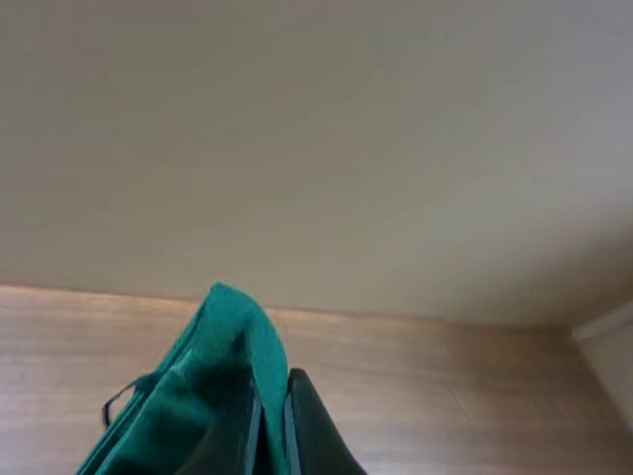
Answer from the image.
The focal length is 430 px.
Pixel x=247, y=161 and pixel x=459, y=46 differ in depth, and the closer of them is pixel x=459, y=46.
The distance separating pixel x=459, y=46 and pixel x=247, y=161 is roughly 22.6 cm.
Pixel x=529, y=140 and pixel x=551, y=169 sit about 6.9 cm from each other.
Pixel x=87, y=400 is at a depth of 48.7 cm.
